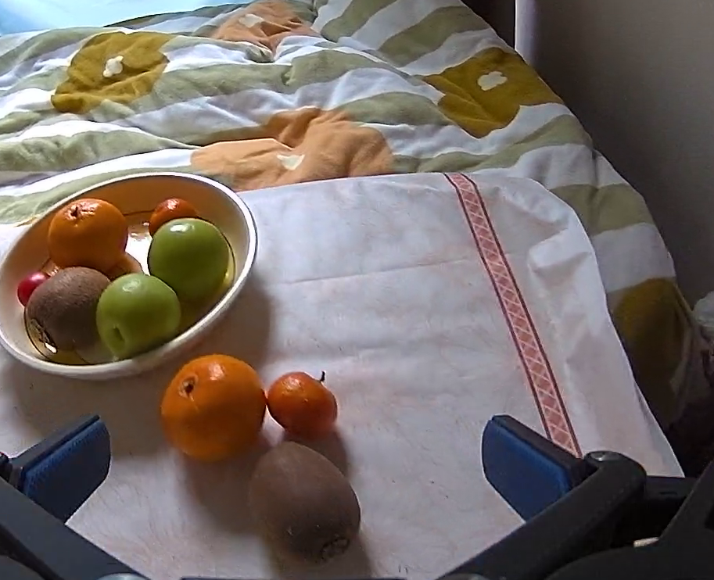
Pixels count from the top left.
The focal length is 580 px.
- Locate the loose kiwi and estimate the distance from the camera (mm). Not visible? Then just say "can't see it".
- column 306, row 501, 262mm
- How far is the point at column 341, row 12 from me, looking through this camera, in mm?
- 1157mm
